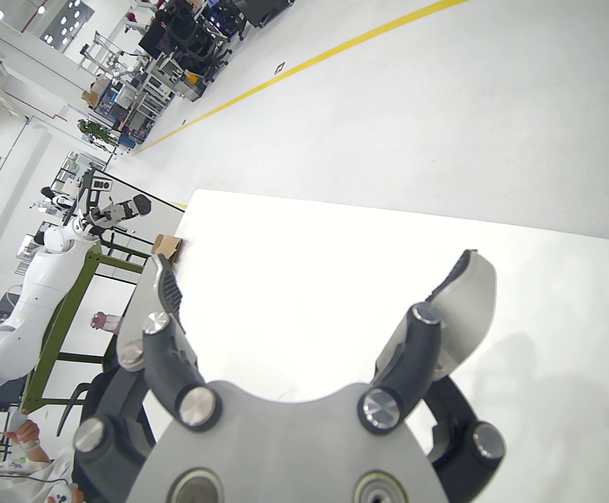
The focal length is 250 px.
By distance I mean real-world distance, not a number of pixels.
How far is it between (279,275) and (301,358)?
141 mm

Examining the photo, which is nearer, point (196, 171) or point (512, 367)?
point (512, 367)

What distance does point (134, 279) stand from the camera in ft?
4.81

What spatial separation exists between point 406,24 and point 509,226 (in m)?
1.82

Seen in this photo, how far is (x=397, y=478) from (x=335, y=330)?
28.9 centimetres

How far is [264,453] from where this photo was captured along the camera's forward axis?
51 millimetres

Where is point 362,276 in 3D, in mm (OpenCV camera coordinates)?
(76, 31, 325)

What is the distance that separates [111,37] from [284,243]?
6754 mm

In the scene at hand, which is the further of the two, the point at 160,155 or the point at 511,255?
the point at 160,155

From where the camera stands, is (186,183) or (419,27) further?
(186,183)

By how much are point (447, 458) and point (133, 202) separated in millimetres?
763

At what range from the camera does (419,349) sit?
0.07 meters

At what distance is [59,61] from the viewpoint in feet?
12.57

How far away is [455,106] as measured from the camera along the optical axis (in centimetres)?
97.4

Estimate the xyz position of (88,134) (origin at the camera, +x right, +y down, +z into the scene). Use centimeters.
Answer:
(-466.5, -251.0, 473.8)

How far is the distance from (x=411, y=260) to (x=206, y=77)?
4481mm

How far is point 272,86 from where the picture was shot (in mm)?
2197

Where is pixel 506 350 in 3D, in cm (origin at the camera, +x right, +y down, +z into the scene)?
(18.0, 8.9, 21.1)

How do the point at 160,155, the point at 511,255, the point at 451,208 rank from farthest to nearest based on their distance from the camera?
the point at 160,155 → the point at 451,208 → the point at 511,255

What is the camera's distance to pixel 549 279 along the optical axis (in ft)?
0.67

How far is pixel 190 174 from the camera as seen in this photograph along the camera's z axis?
276.7 cm

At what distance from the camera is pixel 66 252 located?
578 mm

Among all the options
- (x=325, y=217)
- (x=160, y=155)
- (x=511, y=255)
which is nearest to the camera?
(x=511, y=255)
